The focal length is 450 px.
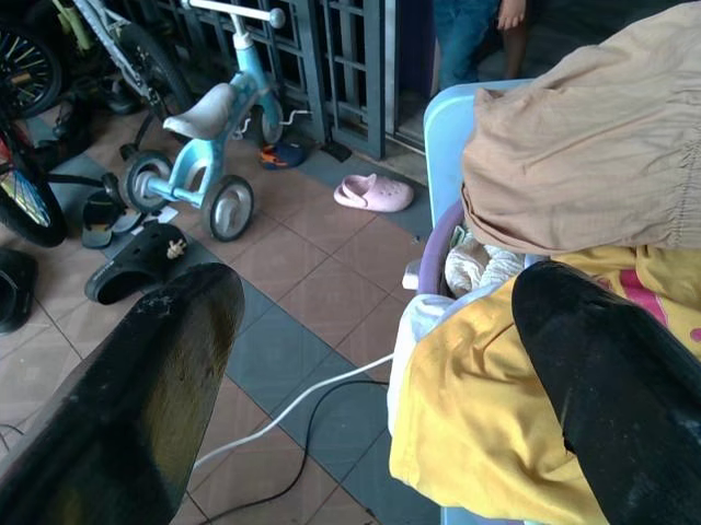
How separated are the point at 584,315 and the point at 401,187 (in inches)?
43.77

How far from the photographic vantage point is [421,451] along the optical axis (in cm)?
25.4

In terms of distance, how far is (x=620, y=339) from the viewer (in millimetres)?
66

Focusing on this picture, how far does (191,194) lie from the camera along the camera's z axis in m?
1.137

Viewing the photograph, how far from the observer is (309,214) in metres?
1.185

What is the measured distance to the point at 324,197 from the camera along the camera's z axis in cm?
121.9

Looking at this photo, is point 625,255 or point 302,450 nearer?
point 625,255

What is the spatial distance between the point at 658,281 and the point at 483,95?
18.6 centimetres

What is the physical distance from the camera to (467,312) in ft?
0.898

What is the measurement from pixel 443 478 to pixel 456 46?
3.659 feet

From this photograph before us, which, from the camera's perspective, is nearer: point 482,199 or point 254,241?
point 482,199

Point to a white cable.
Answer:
(292,405)

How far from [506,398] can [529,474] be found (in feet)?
0.114

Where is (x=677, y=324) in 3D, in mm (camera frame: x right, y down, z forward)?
(161, 31, 219)

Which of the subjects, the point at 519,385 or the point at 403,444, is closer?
the point at 519,385

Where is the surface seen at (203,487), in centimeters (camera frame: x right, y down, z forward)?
(-29.1, 43.3, 84.2)

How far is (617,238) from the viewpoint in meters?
0.233

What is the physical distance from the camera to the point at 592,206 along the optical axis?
24.5 cm

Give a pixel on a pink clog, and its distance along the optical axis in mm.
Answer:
(375,191), 1151 mm
